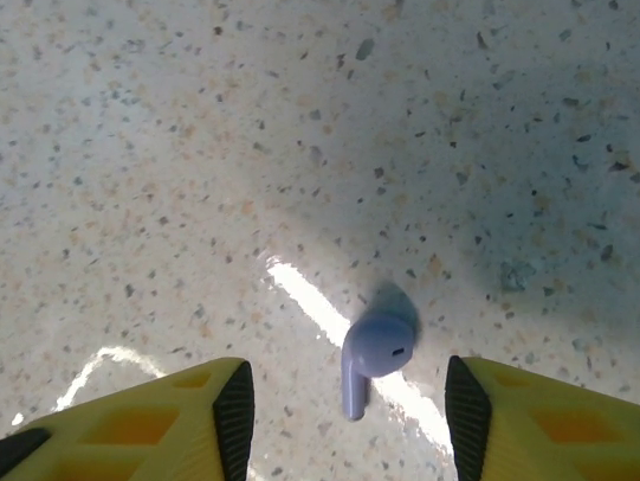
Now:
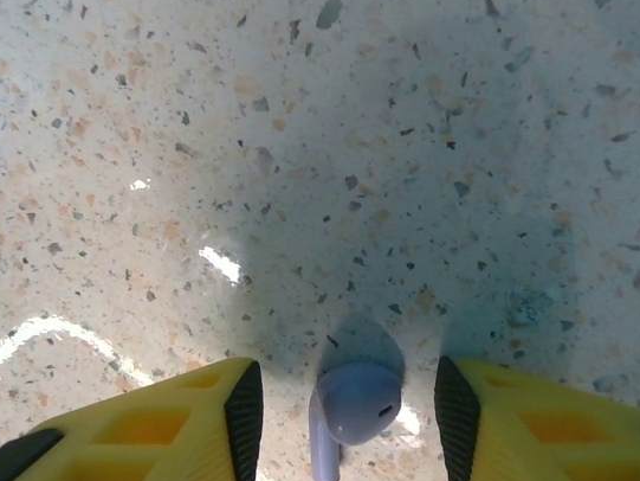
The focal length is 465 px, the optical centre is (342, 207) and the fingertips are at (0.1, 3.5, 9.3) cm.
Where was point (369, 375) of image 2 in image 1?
[389, 326]
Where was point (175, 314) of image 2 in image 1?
[245, 274]
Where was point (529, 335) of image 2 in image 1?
[517, 299]
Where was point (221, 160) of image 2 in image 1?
[285, 155]
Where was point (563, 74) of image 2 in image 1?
[537, 90]
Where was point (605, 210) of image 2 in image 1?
[575, 196]
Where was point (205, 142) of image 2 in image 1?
[274, 142]
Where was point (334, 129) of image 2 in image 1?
[367, 132]
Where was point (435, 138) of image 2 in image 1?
[441, 138]
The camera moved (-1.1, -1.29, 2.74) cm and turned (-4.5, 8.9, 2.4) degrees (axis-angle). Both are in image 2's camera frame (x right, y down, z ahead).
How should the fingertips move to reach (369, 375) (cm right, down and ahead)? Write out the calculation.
In image 1: (389, 326)
Lens distortion: small
With the camera's turn undone = (389, 326) rotated by (4.5, -8.9, -2.4) degrees = (320, 287)
Disparity in y = 287 − 375 = -88 px
Pixels from centre = 287 − 207 = 80 px
Depth = (focal length × move down − pixels from centre × move ahead) ÷ disparity = (465 × (-1.29) − 80 × 2.74) ÷ (-88) = (-599.85 − 219.2) ÷ (-88) = -819.05 ÷ (-88) = 9.3 cm
Right of the camera = (x − centre x) × depth ÷ focal length = (369 − 342) × 9.3 ÷ 465 = 0.5 cm
Down from the camera = (y − centre y) × depth ÷ focal length = (375 − 207) × 9.3 ÷ 465 = 3.4 cm
Offset = (right, down, depth) − fingertips = (0.5, 3.4, 9.3) − (0.1, 3.5, 9.3) = (0.4, -0.1, 0.0) cm
Is that point where the fingertips would close? yes
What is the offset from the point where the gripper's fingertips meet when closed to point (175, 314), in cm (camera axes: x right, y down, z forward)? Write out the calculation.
In image 1: (245, 274)
Lens distortion: small
With the camera's turn undone = (245, 274) rotated by (4.5, -8.9, -2.4) degrees = (170, 245)
Disparity in y = 245 − 314 = -69 px
Pixels from centre = 245 − 207 = 38 px
Depth = (focal length × move down − pixels from centre × move ahead) ÷ disparity = (465 × (-1.29) − 38 × 2.74) ÷ (-69) = (-599.85 − 104.12) ÷ (-69) = -703.97 ÷ (-69) = 10.2 cm
Right of the camera = (x − centre x) × depth ÷ focal length = (175 − 342) × 10.2 ÷ 465 = -3.7 cm
Down from the camera = (y − centre y) × depth ÷ focal length = (314 − 207) × 10.2 ÷ 465 = 2.3 cm
Offset = (right, down, depth) − fingertips = (-3.7, 2.3, 10.2) − (0.1, 3.5, 9.3) = (-3.8, -1.2, 0.9) cm
Is that point where the fingertips would close? maybe
